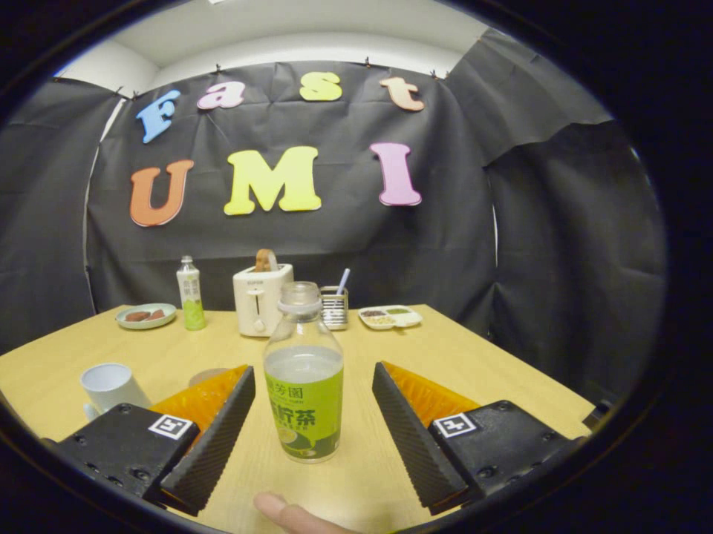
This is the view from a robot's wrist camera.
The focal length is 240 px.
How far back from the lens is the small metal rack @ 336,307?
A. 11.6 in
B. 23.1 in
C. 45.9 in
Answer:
B. 23.1 in
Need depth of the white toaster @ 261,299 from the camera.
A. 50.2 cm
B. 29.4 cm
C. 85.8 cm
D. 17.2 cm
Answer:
A. 50.2 cm
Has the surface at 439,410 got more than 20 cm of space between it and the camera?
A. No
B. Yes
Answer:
A. No
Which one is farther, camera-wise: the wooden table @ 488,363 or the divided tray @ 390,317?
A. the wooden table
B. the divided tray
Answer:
B. the divided tray
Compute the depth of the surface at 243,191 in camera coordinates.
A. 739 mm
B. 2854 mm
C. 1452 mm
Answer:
A. 739 mm
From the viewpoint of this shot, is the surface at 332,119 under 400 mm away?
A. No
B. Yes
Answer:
A. No
